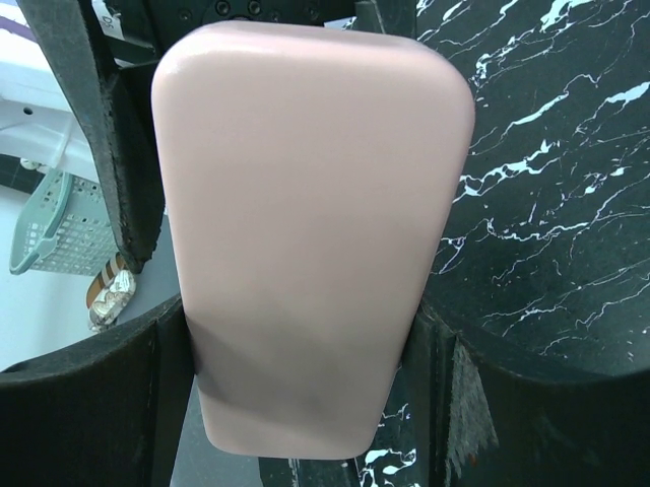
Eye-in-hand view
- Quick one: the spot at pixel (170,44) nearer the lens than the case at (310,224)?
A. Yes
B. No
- B
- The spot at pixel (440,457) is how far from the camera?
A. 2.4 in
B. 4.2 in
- B
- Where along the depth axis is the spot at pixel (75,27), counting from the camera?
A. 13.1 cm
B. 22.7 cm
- A
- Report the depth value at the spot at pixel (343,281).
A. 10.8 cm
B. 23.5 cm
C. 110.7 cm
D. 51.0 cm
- A
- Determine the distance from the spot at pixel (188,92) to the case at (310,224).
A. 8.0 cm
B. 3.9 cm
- B
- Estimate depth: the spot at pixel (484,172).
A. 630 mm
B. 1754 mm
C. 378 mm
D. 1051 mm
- C
